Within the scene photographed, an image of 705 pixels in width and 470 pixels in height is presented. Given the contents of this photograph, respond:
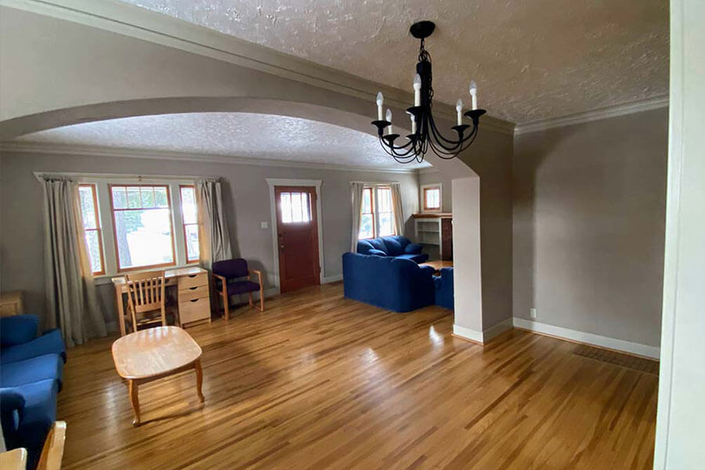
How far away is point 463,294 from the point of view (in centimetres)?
360

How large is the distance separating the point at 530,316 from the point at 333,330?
236 centimetres

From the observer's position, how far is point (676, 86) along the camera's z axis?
59 cm

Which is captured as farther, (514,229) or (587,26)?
(514,229)

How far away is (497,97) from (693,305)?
2470mm

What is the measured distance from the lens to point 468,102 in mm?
2744

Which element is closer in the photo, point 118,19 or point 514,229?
point 118,19

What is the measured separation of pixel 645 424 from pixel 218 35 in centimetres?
351

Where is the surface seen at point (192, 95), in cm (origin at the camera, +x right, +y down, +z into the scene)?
(-76, -67, 153)

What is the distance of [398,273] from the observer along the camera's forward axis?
176 inches

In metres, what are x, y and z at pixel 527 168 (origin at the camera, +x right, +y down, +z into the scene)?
(1.98, -0.75, 3.64)

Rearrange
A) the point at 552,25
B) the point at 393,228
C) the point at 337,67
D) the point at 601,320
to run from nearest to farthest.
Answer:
the point at 552,25 → the point at 337,67 → the point at 601,320 → the point at 393,228

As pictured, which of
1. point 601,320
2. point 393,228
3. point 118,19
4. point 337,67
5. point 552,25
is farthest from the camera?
point 393,228

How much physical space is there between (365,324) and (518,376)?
186 centimetres

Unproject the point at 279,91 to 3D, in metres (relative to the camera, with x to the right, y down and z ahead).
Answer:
(-0.42, -0.82, 1.83)

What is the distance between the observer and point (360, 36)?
5.28 ft

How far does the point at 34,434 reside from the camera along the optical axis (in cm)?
184

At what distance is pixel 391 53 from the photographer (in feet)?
5.91

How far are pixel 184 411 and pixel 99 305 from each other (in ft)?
8.50

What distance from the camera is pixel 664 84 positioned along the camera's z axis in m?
2.49

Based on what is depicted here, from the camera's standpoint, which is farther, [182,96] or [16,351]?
[16,351]

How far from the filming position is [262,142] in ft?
13.4

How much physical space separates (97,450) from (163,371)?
576mm
